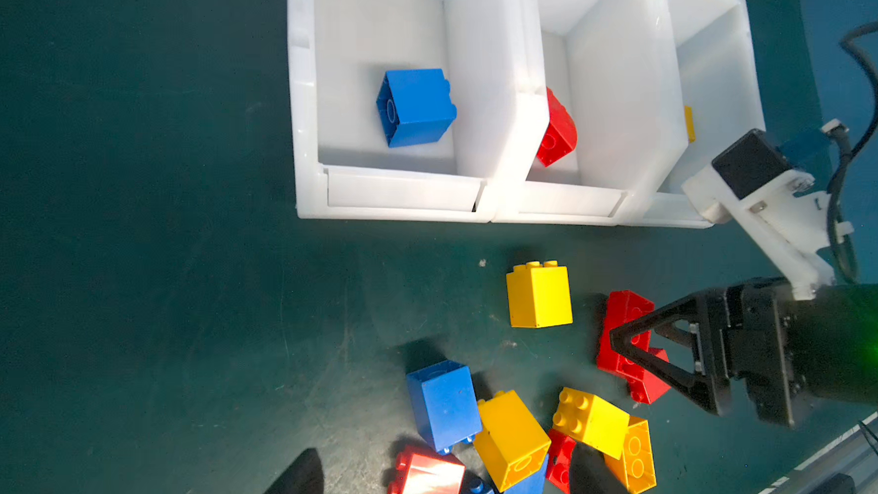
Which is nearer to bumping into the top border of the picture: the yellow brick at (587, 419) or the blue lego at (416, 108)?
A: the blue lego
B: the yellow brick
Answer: A: the blue lego
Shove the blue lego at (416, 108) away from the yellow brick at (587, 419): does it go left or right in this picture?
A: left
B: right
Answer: A: left
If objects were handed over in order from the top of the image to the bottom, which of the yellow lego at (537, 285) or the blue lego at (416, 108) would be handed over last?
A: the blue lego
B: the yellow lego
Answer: B: the yellow lego
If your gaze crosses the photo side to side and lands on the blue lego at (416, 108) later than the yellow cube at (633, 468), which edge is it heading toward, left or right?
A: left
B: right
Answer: A: left
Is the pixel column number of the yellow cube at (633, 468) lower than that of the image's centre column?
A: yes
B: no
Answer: B: no
